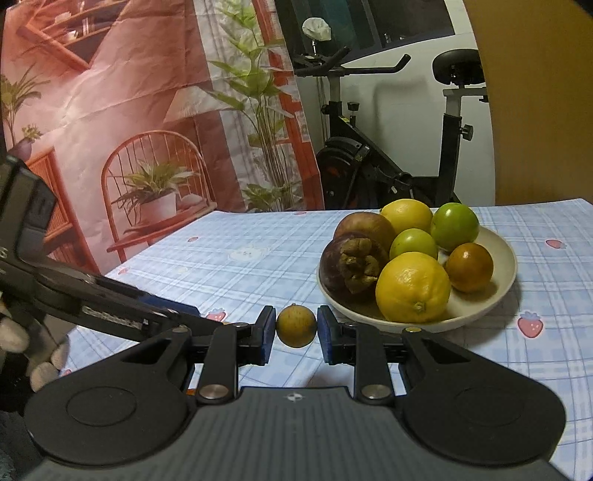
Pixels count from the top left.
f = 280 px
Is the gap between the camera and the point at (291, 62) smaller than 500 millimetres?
Nope

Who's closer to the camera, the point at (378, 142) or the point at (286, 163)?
The point at (286, 163)

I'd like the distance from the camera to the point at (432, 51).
About 830 millimetres

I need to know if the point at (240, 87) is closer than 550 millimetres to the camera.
Nope

